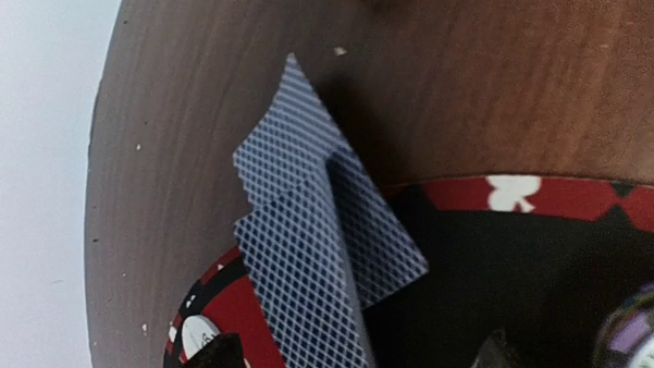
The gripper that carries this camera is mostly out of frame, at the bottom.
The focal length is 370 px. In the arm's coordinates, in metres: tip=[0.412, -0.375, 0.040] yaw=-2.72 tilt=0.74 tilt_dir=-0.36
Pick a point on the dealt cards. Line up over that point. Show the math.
Dealt cards: pixel (316, 267)
Where the gripper would land: (399, 331)
Offset right in the picture ≈ -0.023 m
Offset up in the picture ≈ 0.021 m
Picture right, in the arm's axes = (cos(yaw), sin(yaw)) = (cos(-2.72), sin(-2.72)) = (-0.912, -0.409)
Picture up, in the arm's axes = (-sin(yaw), cos(yaw)) = (0.409, -0.912)
Move = offset right × picture right + offset up × picture up = -0.023 × (-0.912, -0.409) + 0.021 × (0.409, -0.912) = (0.030, -0.010) m
Goal = tip + move = (0.412, -0.375) + (0.030, -0.010) = (0.442, -0.385) m
Length of the move = √(0.030² + (-0.010)²) = 0.032 m
Lined up already (within 0.02 m)? 0.032 ≥ 0.02, so no
